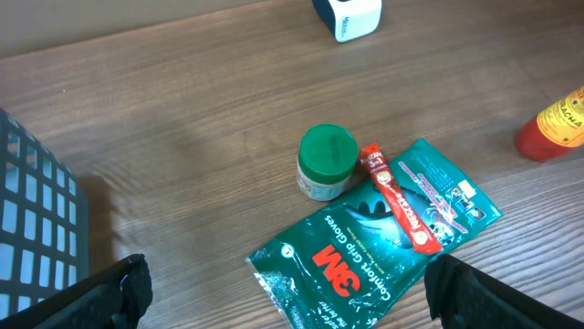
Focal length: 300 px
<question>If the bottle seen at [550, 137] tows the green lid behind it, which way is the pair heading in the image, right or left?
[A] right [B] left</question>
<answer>A</answer>
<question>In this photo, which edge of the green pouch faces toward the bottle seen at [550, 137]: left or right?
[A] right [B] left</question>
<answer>A</answer>
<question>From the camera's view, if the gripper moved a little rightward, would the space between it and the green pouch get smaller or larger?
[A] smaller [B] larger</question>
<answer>A</answer>
